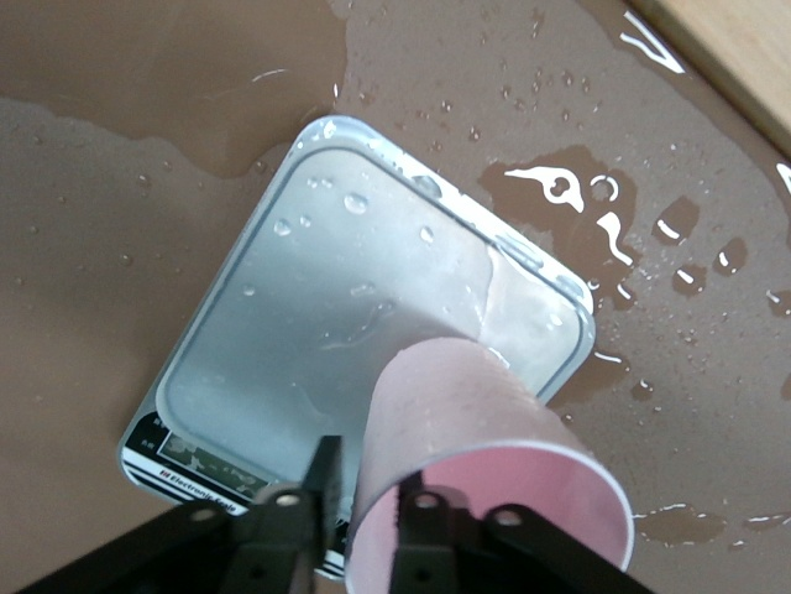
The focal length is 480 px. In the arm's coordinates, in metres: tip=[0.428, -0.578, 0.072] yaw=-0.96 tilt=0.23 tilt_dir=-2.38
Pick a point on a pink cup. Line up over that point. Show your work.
Pink cup: at (454, 417)
Spot straight below the gripper: (369, 483)
Gap right in the picture ≈ 0.025 m
Gap up in the picture ≈ 0.040 m
Picture right, in the arm's axes = (cos(yaw), sin(yaw)) = (cos(-0.96), sin(-0.96)) = (0.574, -0.819)
Picture up, in the arm's axes = (-sin(yaw), cos(yaw)) = (0.819, 0.574)
Move = gap right · picture right + gap up · picture up = 0.025 · (0.574, -0.819) + 0.040 · (0.819, 0.574) = (0.047, 0.002) m
Goal = tip + move = (0.428, -0.578) + (0.047, 0.002) = (0.475, -0.576) m
Length of the move = √(0.047² + 0.002²) = 0.047 m
Already lined up (within 0.02 m)? 0.047 ≥ 0.02, so no
